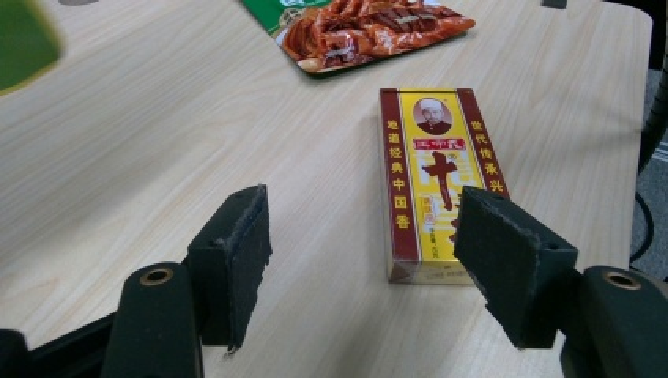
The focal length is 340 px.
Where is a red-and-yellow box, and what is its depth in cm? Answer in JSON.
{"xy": [437, 151], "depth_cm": 18.1}
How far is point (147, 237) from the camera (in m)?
0.180
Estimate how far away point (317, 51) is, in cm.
27.0
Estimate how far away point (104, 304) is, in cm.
15.8
